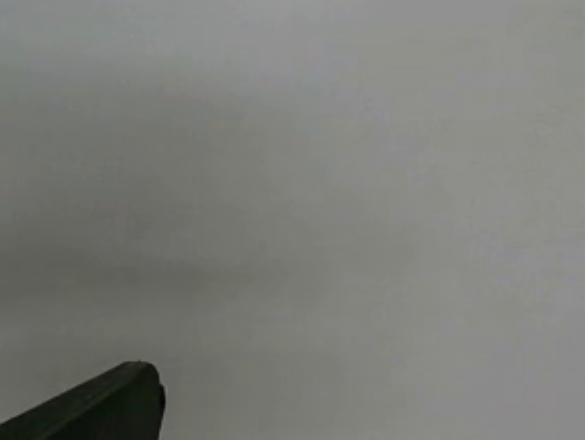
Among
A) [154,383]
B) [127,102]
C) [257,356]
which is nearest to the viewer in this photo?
[154,383]

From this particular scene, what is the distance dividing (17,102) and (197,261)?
0.075m

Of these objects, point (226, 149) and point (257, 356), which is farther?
point (257, 356)

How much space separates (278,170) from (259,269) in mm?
37

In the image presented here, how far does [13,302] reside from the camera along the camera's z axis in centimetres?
27.5

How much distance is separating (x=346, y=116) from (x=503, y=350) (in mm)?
126

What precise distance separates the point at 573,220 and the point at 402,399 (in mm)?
102

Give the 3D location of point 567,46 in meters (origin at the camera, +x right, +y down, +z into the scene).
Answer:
(0.100, -0.063, 0.289)

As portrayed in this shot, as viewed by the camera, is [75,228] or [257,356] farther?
[257,356]

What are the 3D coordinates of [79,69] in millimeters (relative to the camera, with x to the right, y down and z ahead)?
(-61, -44, 254)

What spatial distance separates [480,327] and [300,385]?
7.8 cm

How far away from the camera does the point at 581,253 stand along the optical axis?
0.325m

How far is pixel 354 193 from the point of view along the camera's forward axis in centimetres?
29.0

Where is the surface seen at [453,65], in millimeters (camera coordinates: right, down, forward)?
(56, -54, 282)

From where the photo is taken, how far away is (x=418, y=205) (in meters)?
0.298

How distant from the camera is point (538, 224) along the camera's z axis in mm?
314

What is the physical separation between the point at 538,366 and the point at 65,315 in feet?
0.640

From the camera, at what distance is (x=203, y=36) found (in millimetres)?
259

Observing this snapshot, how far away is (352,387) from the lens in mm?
320

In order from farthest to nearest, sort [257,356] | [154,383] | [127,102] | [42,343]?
1. [257,356]
2. [42,343]
3. [127,102]
4. [154,383]

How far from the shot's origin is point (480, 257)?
31.3cm

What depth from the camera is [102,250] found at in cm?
27.6

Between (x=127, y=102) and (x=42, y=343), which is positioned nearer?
(x=127, y=102)
